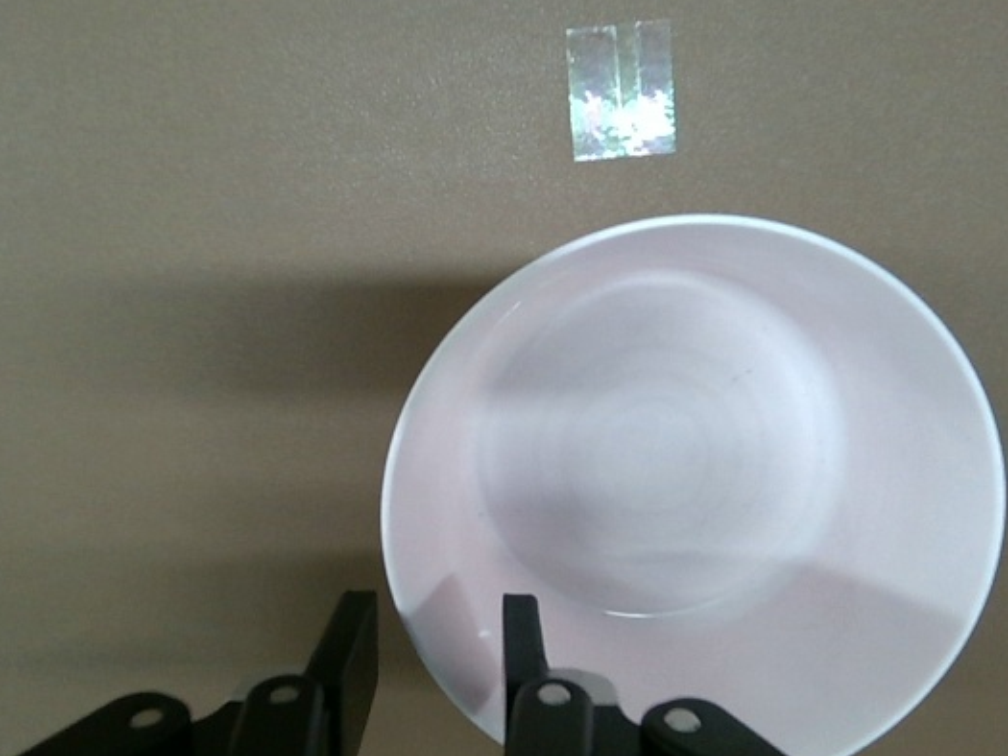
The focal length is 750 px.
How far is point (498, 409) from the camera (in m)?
0.19
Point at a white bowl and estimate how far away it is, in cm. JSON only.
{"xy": [701, 432], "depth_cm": 18.7}
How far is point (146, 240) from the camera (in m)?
0.18
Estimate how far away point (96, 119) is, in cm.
17.9
